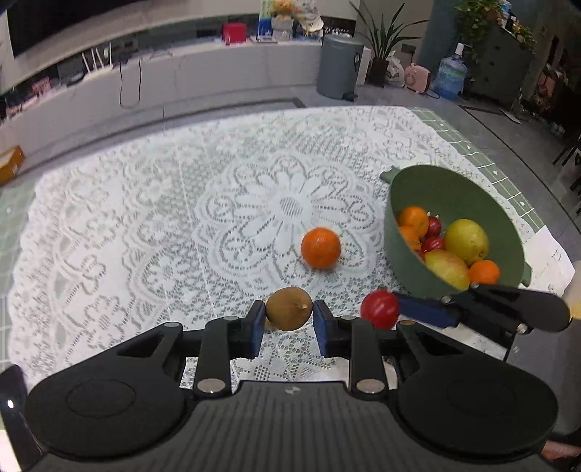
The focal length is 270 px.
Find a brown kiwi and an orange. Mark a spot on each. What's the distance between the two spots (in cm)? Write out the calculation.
Brown kiwi: pixel (289, 309), depth: about 14.4 cm
Orange: pixel (320, 248), depth: about 27.9 cm
Offset across the image: about 4.3 cm
Depth offset = 27.9 - 14.4 = 13.5 cm
Straight-line distance = sqrt(offset across the image^2 + depth offset^2) = sqrt(4.3^2 + 13.5^2) = 14.2 cm
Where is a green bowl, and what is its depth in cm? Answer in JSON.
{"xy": [435, 181], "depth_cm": 32.6}
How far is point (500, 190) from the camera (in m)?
0.450
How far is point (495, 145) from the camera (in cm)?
151.3
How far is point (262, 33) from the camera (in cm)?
139.2
